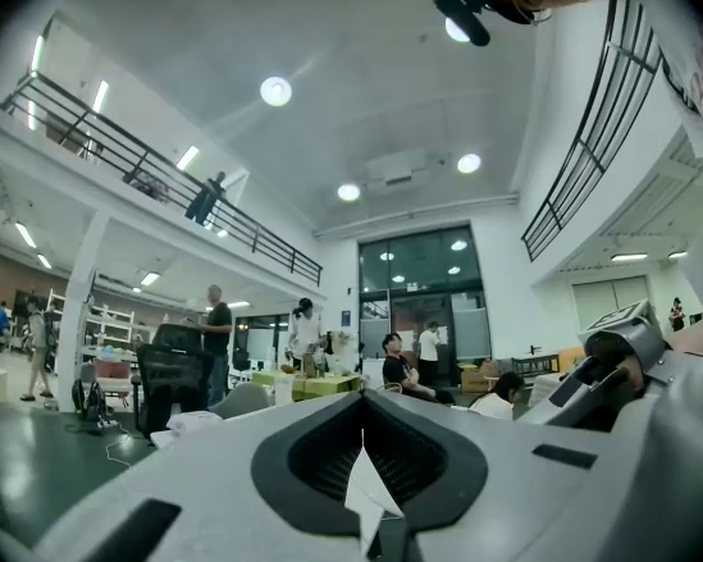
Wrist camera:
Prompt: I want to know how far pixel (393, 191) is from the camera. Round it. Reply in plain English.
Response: 5.3 m or so.

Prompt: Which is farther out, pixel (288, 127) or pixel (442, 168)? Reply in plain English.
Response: Pixel (442, 168) lies farther out.

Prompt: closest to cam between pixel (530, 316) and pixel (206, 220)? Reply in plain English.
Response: pixel (206, 220)

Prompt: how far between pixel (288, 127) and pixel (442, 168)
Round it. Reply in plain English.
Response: Just about 4.0 m.

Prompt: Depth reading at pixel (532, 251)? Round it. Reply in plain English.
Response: The camera is 4.0 m from pixel (532, 251).

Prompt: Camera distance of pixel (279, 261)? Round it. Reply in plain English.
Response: About 5.0 m.

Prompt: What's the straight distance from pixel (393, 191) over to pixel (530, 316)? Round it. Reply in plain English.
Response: approx 5.1 m

